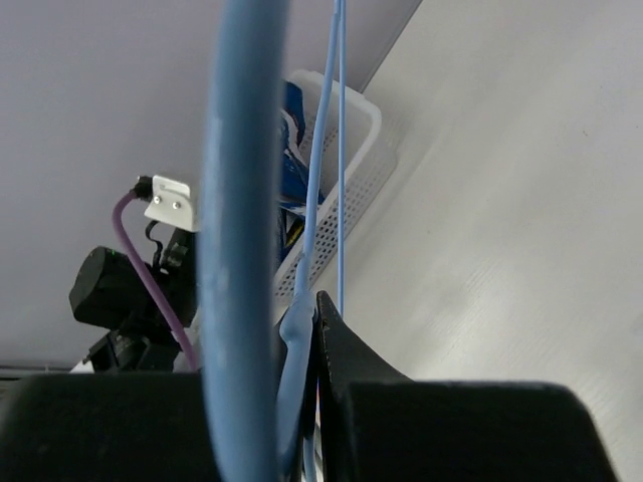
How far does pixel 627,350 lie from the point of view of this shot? Depth: 33.7 centimeters.
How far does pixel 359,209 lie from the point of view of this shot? Depth: 55.8 centimeters.
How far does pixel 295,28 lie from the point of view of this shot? Depth: 61.1 centimeters.
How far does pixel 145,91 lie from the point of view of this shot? Depth: 55.7 centimeters.
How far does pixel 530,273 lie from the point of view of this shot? Depth: 40.6 centimeters.
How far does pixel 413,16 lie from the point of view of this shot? Depth: 62.0 centimeters.
